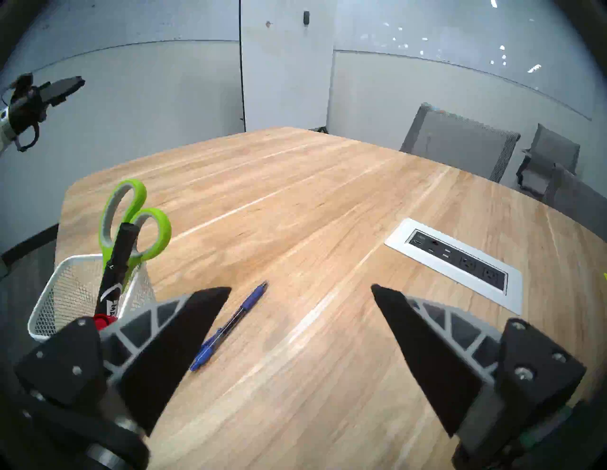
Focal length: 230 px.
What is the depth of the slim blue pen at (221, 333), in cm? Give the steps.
True span ≈ 13.8 cm
Edge pixels: (190, 370), (265, 281)
Span in the image = sqrt((265 - 190)^2 + (370 - 281)^2) = 116 px
Distance from the camera = focal length * true span / span in the image = 230 * 13.8 / 116 = 27.4 cm
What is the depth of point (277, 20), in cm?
176.3
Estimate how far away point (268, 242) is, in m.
0.397
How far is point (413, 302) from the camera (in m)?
0.084
